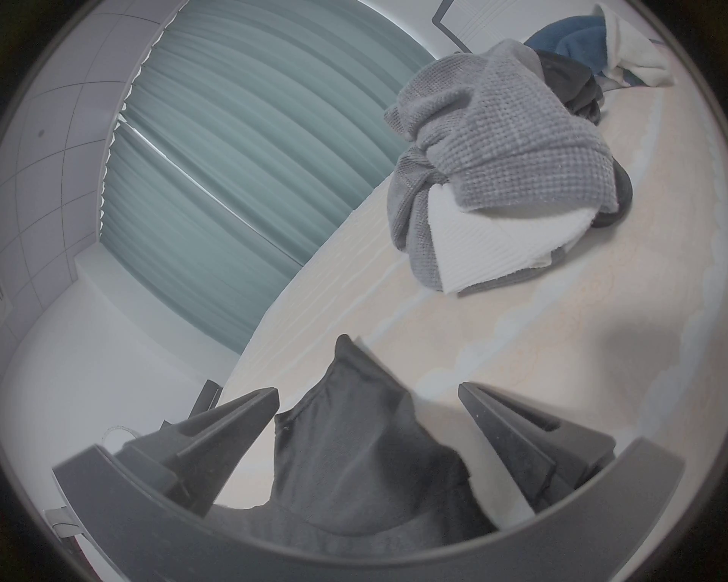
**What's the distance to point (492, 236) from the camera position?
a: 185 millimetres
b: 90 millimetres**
b

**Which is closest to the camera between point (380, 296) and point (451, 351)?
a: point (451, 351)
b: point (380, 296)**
a

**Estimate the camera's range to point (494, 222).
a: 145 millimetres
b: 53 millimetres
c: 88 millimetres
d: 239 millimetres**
c

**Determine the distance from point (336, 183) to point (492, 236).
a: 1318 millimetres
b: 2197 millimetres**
a

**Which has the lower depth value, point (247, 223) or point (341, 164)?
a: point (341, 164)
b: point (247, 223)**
a

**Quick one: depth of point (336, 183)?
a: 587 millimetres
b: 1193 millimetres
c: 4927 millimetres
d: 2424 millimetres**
b

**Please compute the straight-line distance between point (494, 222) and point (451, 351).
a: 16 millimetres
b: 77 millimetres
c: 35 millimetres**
b

